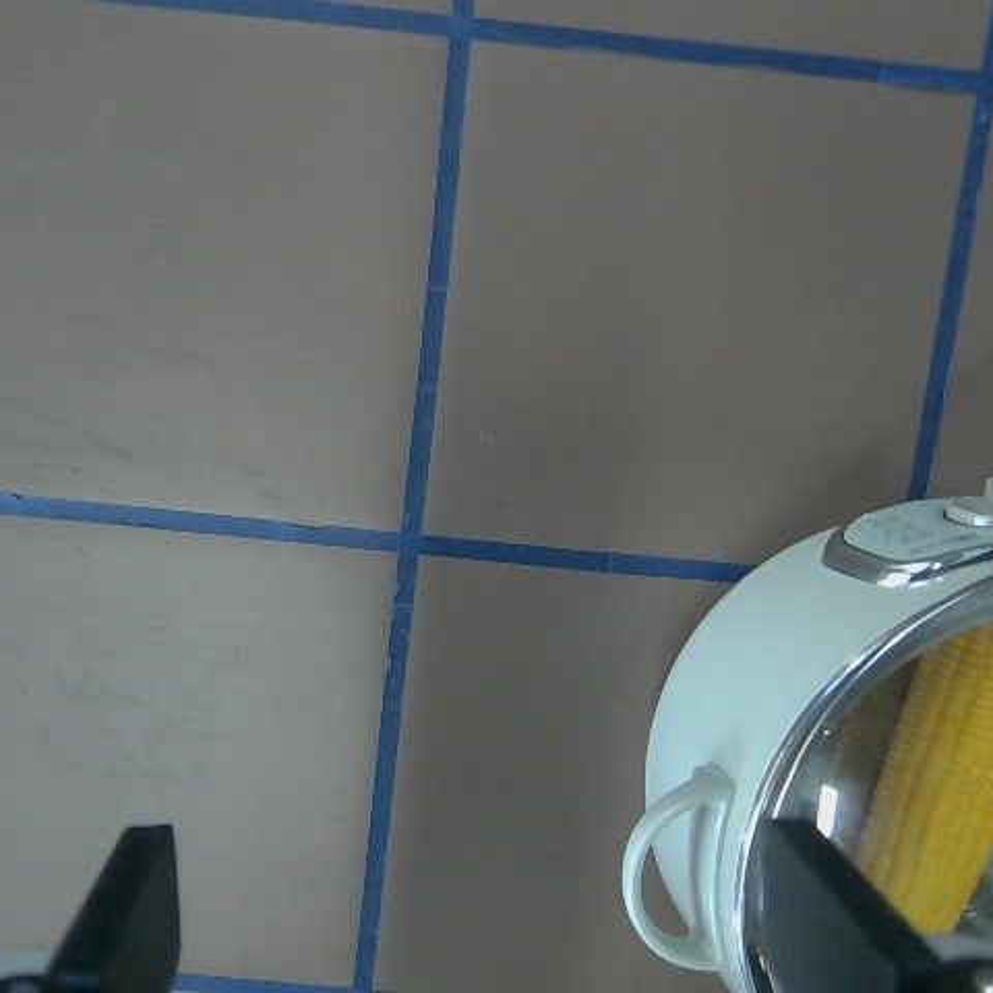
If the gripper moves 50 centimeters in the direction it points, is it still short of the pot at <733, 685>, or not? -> no
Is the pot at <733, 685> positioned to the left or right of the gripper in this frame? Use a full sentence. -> In this image, the pot at <733, 685> sits on the gripper's right.
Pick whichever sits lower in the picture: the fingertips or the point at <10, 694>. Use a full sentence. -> The fingertips are lower in the picture.
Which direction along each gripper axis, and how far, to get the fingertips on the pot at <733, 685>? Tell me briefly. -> You'd move 12.8 centimeters right, 4.2 centimeters down and 22.4 centimeters forward.
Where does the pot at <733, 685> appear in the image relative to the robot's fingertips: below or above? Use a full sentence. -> The pot at <733, 685> appears above the robot's fingertips in the image.
